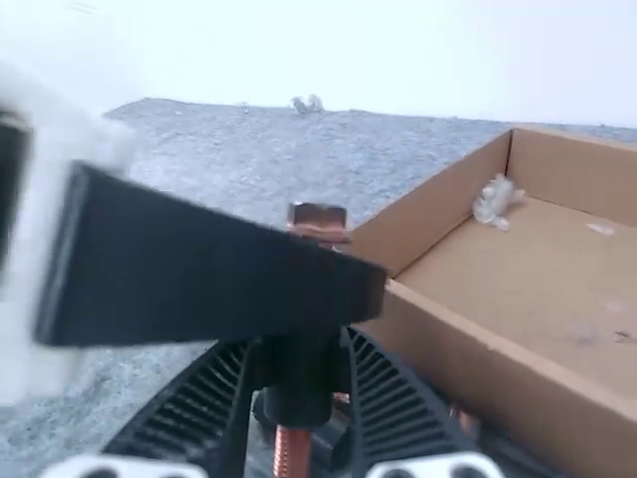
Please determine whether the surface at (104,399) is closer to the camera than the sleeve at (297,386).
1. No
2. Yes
1

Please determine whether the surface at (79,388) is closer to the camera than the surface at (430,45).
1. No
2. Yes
2

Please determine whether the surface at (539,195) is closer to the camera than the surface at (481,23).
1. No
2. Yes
2

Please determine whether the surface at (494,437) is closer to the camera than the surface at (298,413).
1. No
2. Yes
1

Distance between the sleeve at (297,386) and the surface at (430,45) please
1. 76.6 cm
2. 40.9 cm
2

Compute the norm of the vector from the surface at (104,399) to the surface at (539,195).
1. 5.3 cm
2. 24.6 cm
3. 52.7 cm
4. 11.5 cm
2

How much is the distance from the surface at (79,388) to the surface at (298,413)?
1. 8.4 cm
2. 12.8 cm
2

